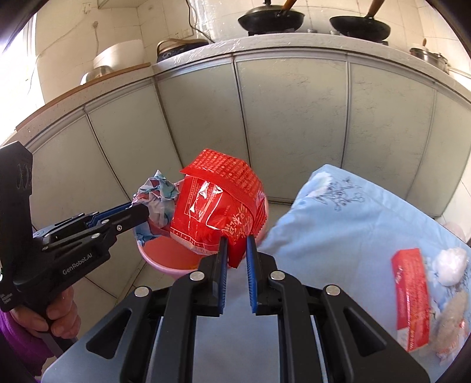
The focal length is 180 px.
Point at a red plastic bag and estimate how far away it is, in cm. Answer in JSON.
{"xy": [221, 198], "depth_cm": 13.4}
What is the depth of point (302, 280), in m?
0.186
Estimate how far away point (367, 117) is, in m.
0.478
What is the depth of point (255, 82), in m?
0.552
